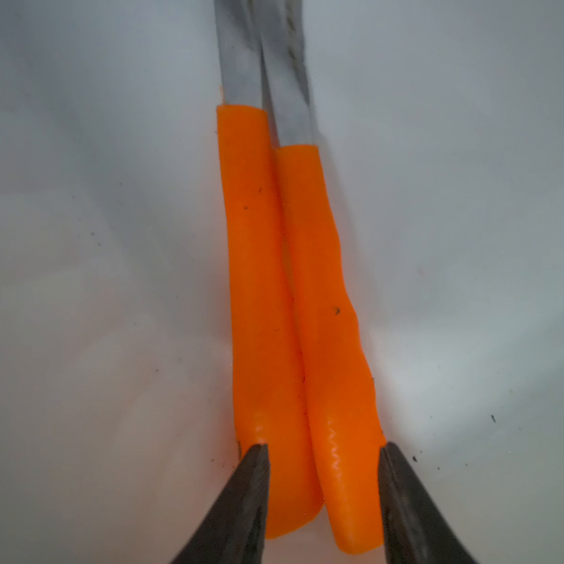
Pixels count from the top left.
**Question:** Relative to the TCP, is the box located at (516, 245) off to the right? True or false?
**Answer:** true

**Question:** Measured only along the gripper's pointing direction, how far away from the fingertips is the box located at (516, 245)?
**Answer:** approximately 6.8 cm

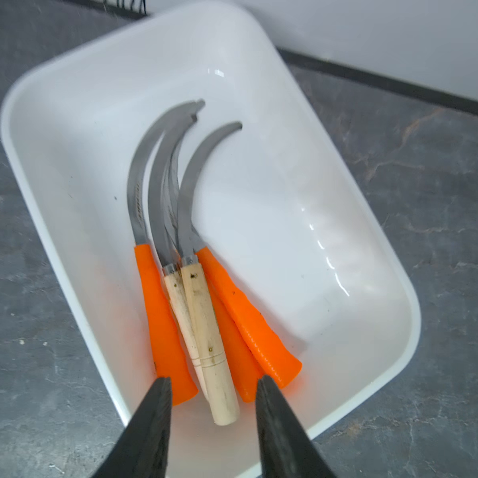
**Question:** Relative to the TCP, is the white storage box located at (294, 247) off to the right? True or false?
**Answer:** true

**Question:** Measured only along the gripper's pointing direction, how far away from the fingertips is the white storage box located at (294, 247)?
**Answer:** approximately 19.3 cm

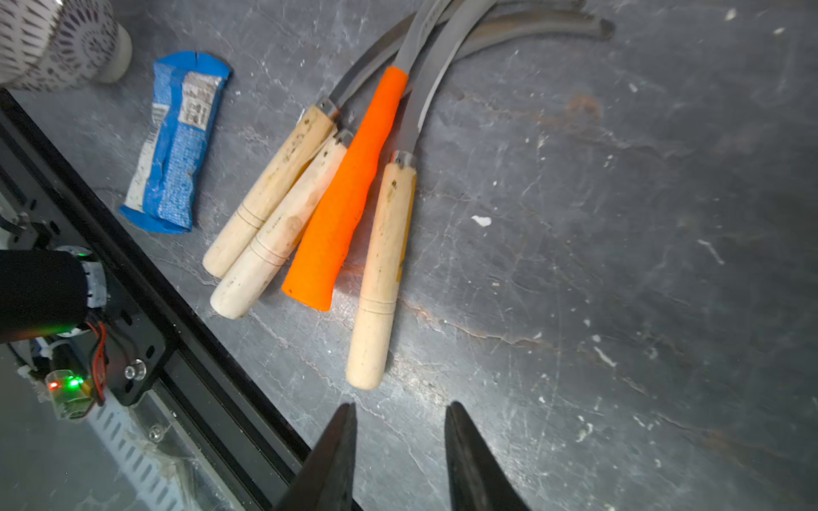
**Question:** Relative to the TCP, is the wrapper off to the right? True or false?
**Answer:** false

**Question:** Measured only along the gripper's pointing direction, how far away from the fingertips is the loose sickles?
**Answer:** approximately 10.5 cm

